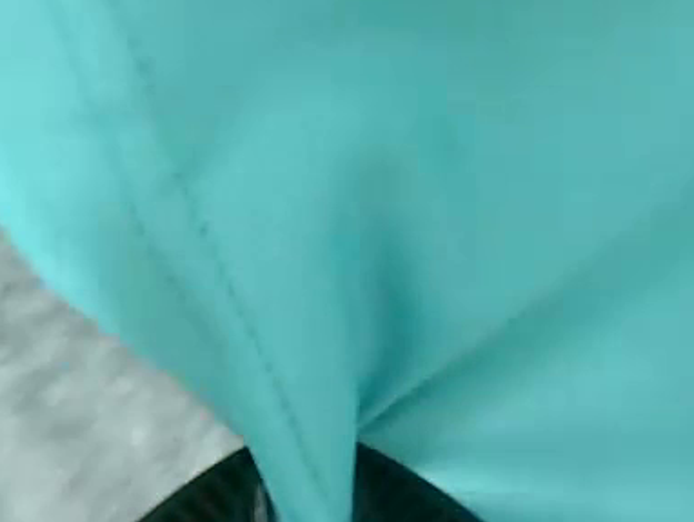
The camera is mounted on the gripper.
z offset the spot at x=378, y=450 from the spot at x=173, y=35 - 26 mm
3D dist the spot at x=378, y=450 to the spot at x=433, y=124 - 52 mm
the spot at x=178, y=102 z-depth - 107 mm
